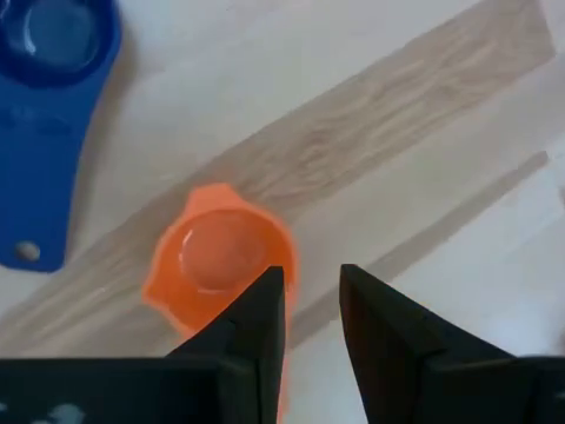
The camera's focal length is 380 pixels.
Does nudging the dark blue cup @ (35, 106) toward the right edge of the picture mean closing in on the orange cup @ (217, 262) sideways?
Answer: Yes.
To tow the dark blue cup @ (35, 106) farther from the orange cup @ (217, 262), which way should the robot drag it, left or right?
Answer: Left.
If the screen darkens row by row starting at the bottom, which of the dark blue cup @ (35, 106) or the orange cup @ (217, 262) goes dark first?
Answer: The orange cup.
